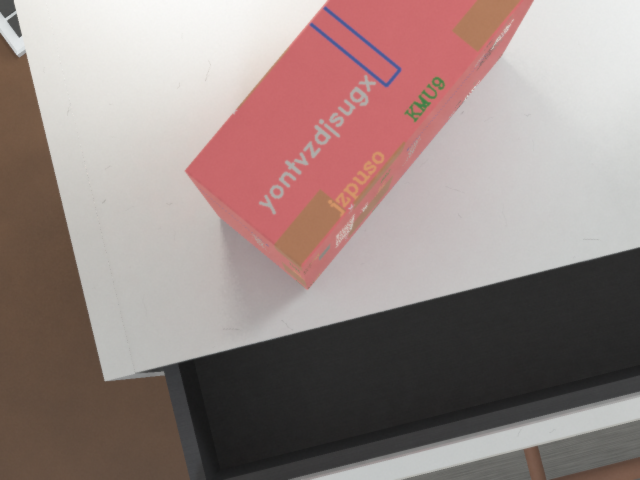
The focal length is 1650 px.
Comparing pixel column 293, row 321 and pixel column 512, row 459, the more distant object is pixel column 512, row 459.
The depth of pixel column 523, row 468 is 1.25 meters.
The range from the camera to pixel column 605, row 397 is 0.85 meters.
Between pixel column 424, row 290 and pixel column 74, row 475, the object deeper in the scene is pixel column 74, row 475.
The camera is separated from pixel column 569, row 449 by 1.25 meters.
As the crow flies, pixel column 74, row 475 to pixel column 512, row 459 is 0.34 meters.
